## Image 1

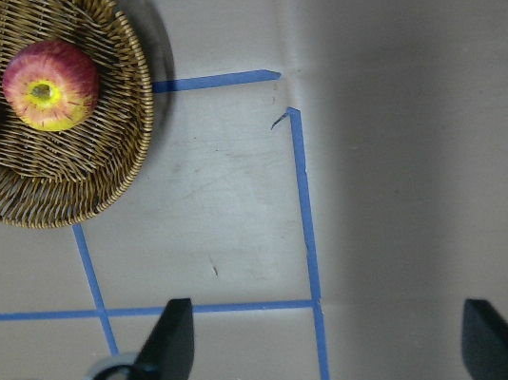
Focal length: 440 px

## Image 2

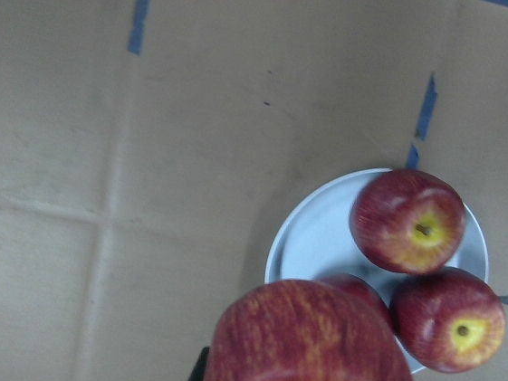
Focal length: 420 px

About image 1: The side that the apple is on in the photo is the left.
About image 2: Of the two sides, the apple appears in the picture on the right.
